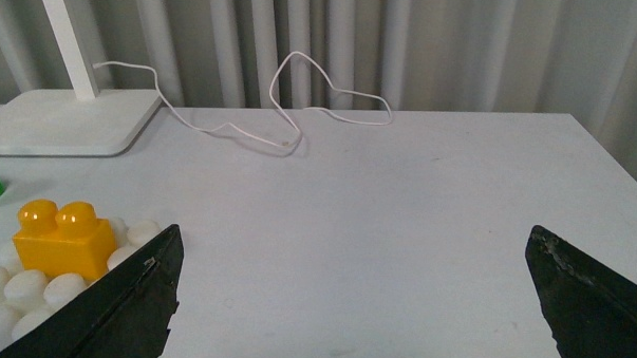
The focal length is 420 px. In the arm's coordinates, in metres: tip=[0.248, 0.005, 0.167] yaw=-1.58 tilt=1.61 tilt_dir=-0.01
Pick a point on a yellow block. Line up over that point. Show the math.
Yellow block: pixel (66, 241)
Going straight down, the gripper lands: below the image
Error right in the image: about -0.190 m
Error up in the image: about 0.152 m
Image right, in the arm's axes = (cos(yaw), sin(yaw)) = (cos(-1.58), sin(-1.58)) = (-0.009, -1.000)
Image up, in the arm's axes = (-sin(yaw), cos(yaw)) = (1.000, -0.009)
Move = error right * image right + error up * image up = -0.190 * (-0.009, -1.000) + 0.152 * (1.000, -0.009) = (0.154, 0.189) m
Target = tip + move = (0.248, 0.005) + (0.154, 0.189) = (0.402, 0.194) m
Distance to move = sqrt(0.154^2 + 0.189^2) = 0.244 m
Lined up before moving (within 0.02 m)? 0.244 >= 0.02, so no
